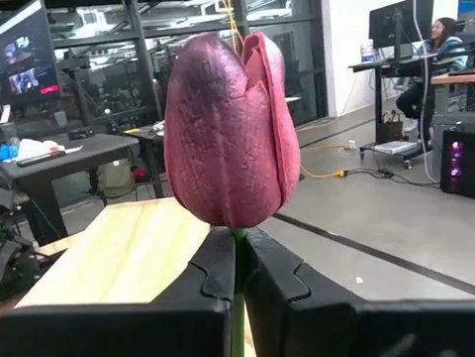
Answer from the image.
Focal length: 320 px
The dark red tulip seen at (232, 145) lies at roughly three inches from the camera.
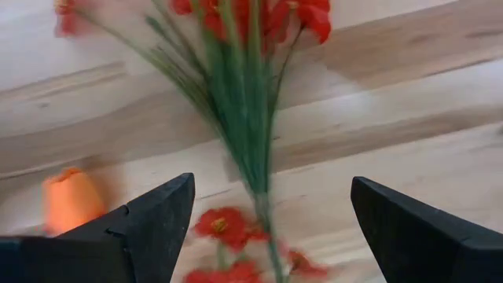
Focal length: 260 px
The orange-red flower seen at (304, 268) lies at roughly seven inches from the camera.
